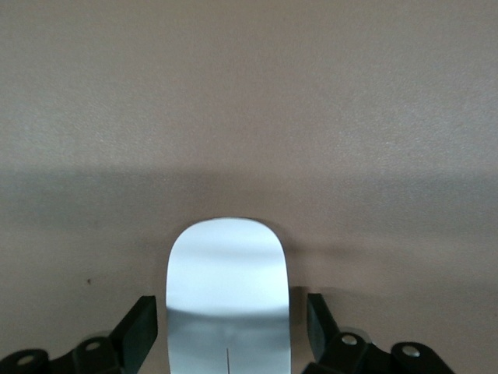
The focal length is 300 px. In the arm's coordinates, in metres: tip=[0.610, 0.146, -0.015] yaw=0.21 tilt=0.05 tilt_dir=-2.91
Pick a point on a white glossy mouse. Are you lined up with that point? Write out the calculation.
White glossy mouse: pixel (227, 289)
Where the gripper would land: (232, 304)
Error right in the image ≈ 0.001 m
Error up in the image ≈ 0.018 m
Image right, in the arm's axes = (cos(yaw), sin(yaw)) = (cos(0.21), sin(0.21)) = (0.978, 0.208)
Image up, in the arm's axes = (-sin(yaw), cos(yaw)) = (-0.208, 0.978)
Move = error right · image right + error up · image up = 0.001 · (0.978, 0.208) + 0.018 · (-0.208, 0.978) = (-0.003, 0.018) m
New position = tip + move = (0.610, 0.146) + (-0.003, 0.018) = (0.607, 0.164) m
Distance to move = √((-0.003)² + 0.018²) = 0.018 m
Lined up (within 0.02 m)? 0.018 < 0.02, so yes
